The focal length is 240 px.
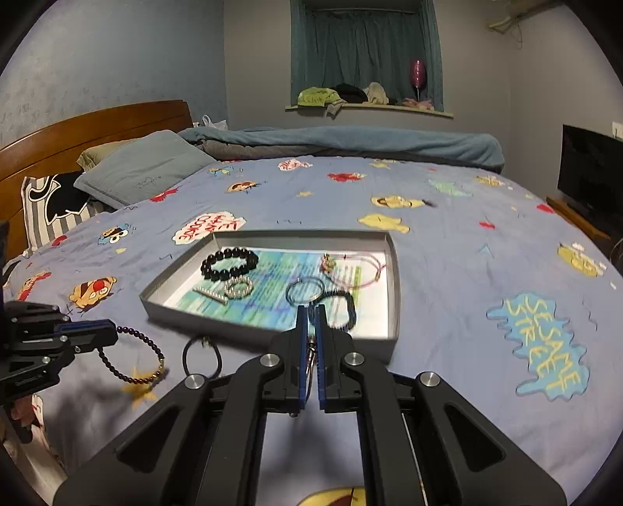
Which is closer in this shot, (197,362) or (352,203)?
(197,362)

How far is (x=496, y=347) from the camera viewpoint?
0.169 m

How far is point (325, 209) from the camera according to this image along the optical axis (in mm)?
507

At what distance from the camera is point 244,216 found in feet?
1.689

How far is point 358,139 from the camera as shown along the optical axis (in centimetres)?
105.9

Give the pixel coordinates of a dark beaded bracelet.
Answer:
[132, 358]

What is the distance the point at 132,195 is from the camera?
68.3 cm

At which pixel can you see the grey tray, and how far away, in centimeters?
(393, 273), 25.3 centimeters

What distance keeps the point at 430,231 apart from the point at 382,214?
0.111 metres

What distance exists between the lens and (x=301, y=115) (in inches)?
80.65

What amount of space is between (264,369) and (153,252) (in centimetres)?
44.4

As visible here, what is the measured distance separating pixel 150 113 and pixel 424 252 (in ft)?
5.803

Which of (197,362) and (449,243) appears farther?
(449,243)

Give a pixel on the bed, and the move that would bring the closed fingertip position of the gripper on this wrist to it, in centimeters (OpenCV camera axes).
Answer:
[448,273], offset (18.8, -1.2, 15.5)

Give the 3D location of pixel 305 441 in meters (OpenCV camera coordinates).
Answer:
(-0.002, 0.131, 0.130)

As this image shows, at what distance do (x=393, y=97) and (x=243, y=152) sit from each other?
2.069 m

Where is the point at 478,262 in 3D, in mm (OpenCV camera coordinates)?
(254, 12, 293)

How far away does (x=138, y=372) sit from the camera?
181 mm

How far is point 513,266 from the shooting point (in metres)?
0.269

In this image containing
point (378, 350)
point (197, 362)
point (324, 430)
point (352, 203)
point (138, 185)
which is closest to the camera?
point (324, 430)
